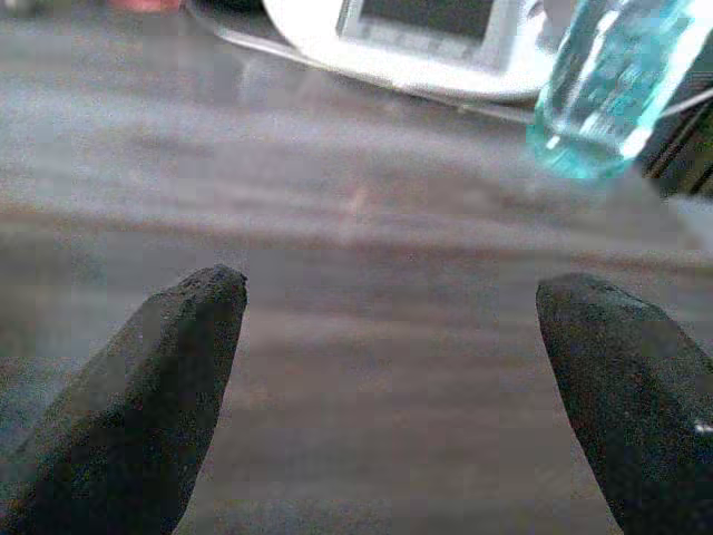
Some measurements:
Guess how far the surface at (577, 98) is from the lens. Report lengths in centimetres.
Looks like 22.8 cm.
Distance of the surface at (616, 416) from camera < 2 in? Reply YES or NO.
NO
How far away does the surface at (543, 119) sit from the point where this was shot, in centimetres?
It's about 23.9 cm away.
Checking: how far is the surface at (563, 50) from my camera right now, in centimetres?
Somewhere near 23.5 cm.
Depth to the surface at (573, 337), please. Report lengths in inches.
Looks like 3.4 in.
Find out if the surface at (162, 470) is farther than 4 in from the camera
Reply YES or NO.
NO
